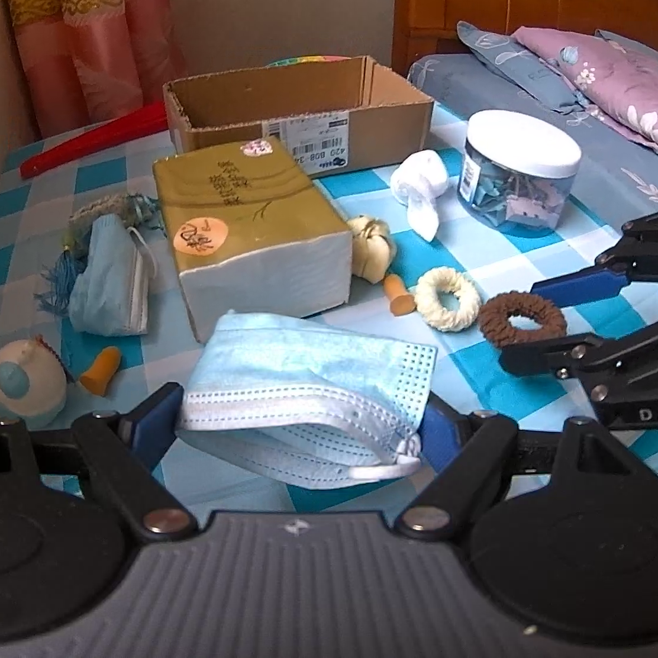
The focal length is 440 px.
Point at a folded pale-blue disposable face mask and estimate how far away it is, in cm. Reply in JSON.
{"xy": [310, 392], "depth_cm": 12.0}
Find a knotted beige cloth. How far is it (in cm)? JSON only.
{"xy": [371, 247], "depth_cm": 27.2}
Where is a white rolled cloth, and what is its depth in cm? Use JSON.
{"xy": [421, 188], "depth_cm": 30.4}
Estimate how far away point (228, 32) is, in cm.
105.9
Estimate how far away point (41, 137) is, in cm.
62.0
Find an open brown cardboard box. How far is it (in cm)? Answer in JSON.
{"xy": [299, 126], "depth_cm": 33.5}
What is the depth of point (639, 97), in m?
0.68
